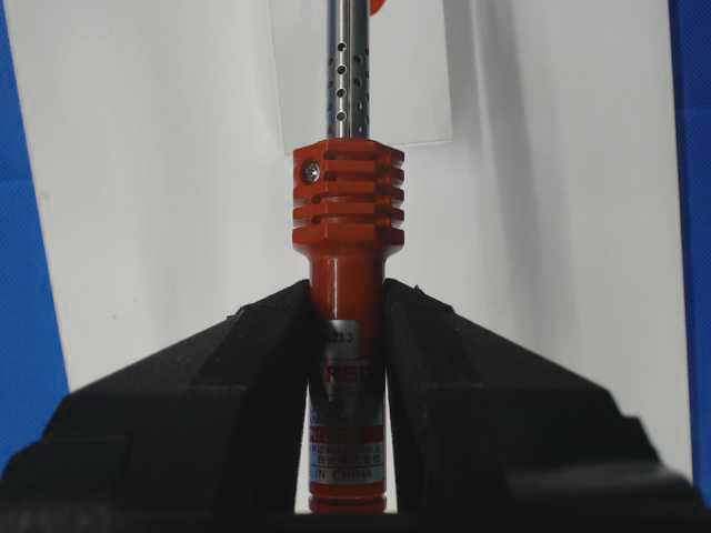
Locate the soldering iron with one point.
column 346, row 221
Distance, point column 426, row 74 to point column 477, row 221? (Unit: cm) Digits only.
5.4
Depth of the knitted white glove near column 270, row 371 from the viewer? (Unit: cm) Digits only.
Not in the image
Tell me the distance from the viewpoint to point column 58, row 489. (Unit: cm) Digits only.
6.6
